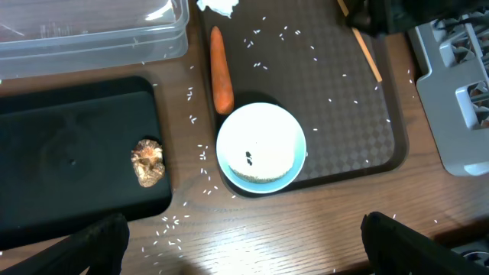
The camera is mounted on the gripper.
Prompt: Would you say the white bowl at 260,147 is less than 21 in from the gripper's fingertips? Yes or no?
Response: Yes.

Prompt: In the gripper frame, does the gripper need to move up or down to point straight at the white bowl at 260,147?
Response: Down.

